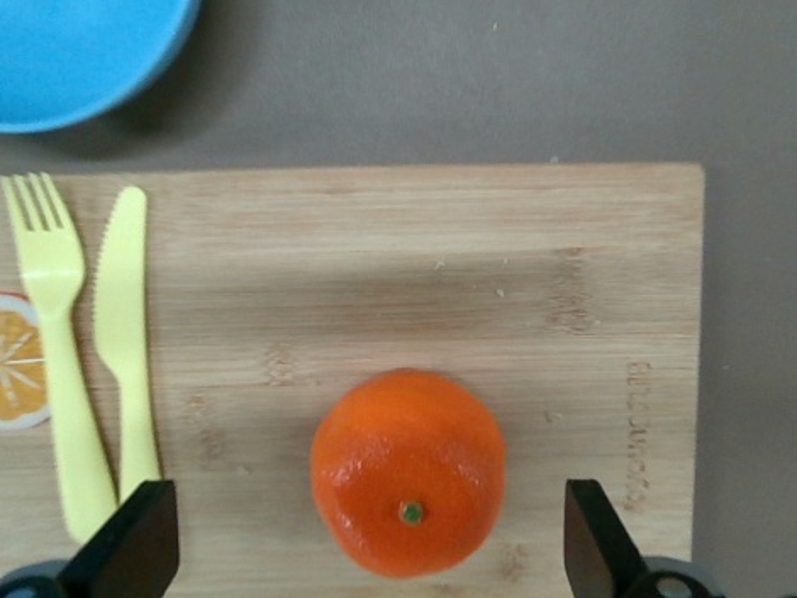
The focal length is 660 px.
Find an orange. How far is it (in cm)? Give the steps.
Location: (409, 473)
Endpoints: (408, 370), (408, 576)
Size in pixels = 576 − 370 = 206 px
Real size ≈ 7.4 cm
Depth = focal length × real size / size in pixels = 660 × 7.4 / 206 = 23.7 cm
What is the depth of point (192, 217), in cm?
27.0
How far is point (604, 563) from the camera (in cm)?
11.5
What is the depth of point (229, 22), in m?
0.27
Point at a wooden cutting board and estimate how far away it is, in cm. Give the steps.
Location: (545, 273)
Endpoints: (99, 410), (696, 401)
Size in pixels = √((696 − 99)² + (410 − 401)²) = 597 px
Real size ≈ 25.6 cm
Depth = focal length × real size / size in pixels = 660 × 25.6 / 597 = 28.3 cm
